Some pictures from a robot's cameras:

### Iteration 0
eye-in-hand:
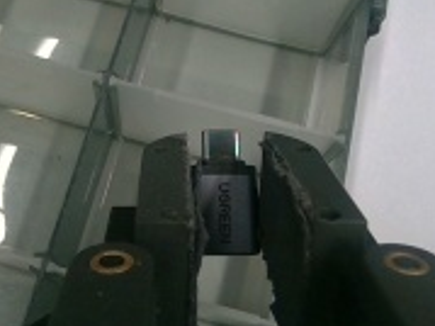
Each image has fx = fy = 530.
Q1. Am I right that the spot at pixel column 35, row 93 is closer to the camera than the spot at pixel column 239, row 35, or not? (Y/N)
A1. Y

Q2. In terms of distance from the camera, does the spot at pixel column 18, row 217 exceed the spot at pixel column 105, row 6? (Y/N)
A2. N

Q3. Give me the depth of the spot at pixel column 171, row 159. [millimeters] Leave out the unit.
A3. 91

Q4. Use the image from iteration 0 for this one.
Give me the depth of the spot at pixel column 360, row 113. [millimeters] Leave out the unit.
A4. 189


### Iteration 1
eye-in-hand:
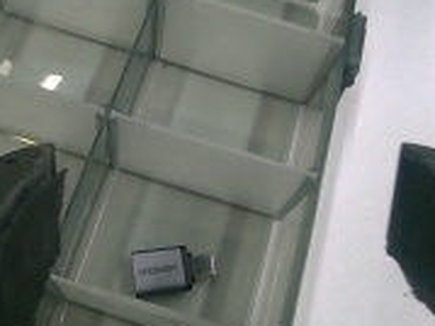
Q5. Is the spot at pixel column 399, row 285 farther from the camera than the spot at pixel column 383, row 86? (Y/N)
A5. N


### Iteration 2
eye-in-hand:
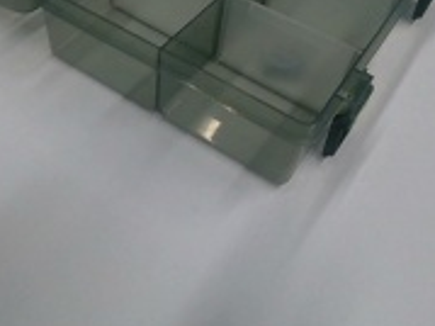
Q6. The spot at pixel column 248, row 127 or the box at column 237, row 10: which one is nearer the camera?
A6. spot at pixel column 248, row 127

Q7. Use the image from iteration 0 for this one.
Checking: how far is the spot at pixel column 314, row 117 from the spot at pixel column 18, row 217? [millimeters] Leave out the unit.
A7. 104

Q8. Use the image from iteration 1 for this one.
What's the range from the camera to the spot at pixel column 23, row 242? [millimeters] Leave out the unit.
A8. 77

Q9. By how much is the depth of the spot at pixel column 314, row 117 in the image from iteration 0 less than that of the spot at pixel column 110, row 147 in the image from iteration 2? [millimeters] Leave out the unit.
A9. 38

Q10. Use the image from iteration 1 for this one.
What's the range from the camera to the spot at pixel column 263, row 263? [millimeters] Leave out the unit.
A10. 187

